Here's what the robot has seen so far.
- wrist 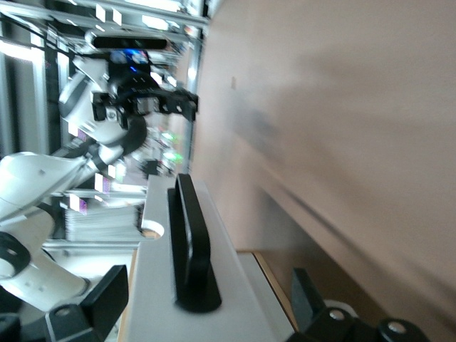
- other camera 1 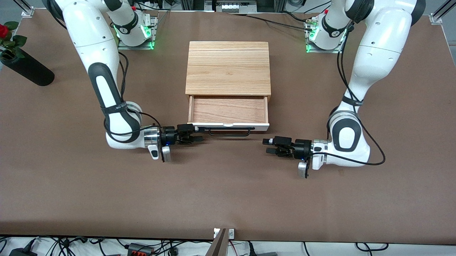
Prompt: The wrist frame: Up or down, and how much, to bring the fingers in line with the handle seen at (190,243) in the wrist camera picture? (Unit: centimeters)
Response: Up 1.1 cm

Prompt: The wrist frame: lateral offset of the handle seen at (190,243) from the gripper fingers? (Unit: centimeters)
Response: Left 1.5 cm

